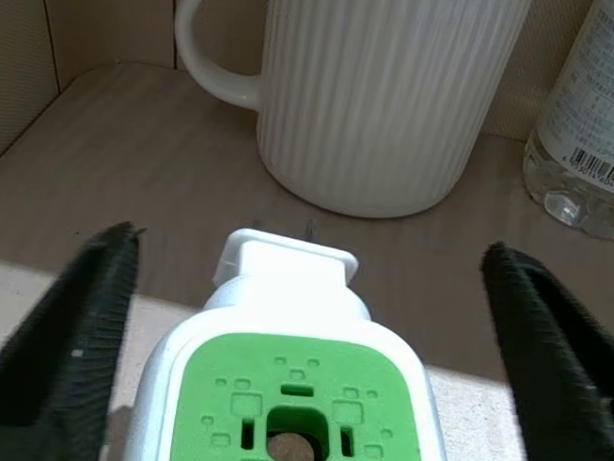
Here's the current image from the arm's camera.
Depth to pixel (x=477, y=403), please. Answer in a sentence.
In camera coordinates, pixel (x=477, y=403) has a depth of 0.206 m.

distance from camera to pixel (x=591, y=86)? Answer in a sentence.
Pixel (x=591, y=86) has a depth from the camera of 0.243 m.

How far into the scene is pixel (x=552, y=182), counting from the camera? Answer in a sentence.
Seen from the camera, pixel (x=552, y=182) lies at a depth of 0.272 m.

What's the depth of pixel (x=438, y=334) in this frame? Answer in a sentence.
Pixel (x=438, y=334) appears at a camera distance of 0.226 m.

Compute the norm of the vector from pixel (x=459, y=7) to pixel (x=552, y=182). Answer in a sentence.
The distance from pixel (x=459, y=7) to pixel (x=552, y=182) is 0.107 m.

